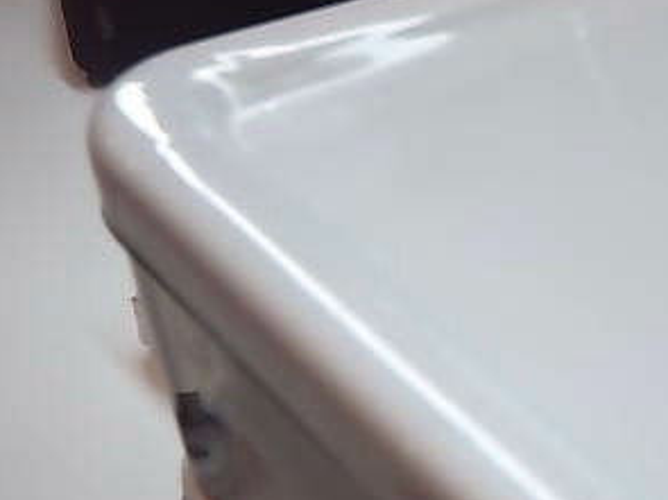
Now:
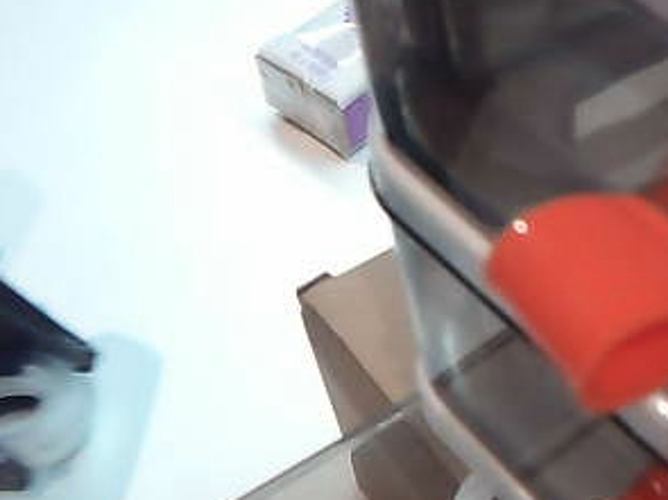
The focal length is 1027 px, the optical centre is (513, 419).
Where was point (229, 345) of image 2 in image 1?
out of view
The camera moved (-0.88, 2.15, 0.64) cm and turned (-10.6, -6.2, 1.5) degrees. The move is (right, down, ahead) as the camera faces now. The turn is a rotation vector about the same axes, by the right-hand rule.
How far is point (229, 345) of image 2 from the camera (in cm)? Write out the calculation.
Match in image 1: out of view, so can't triangulate
Estimated depth: about 36.5 cm
